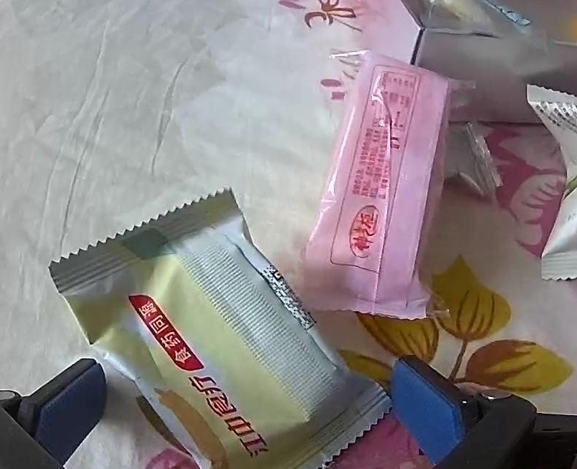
Tell me the distance between pixel (459, 336) and pixel (90, 163). In millimeters, please. Leave out the unit.
Answer:
152
How much more distant than pixel (459, 336) is pixel (14, 104)? In millimeters, please. Leave out the unit.
Answer:
56
Please tell me the depth of pixel (214, 339) as seen from the camera. In millimeters, please. Leave out the unit.
Answer:
138
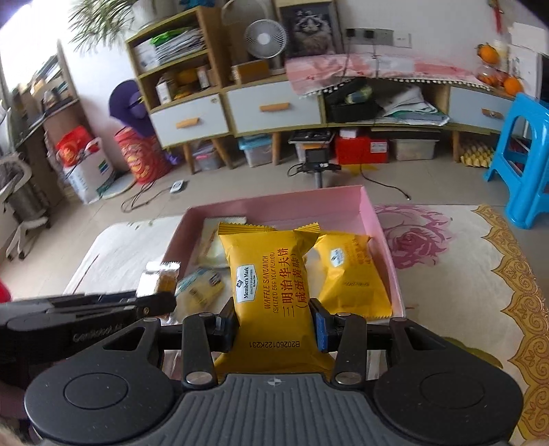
Tell me the distance between pixel (351, 148) and pixel (360, 226). In millimeters, please. Leave out the unit.
Answer:
787
Please tell me the depth of pixel (339, 43) as seen from the camera. In millimeters, please. Leave out the unit.
Answer:
856
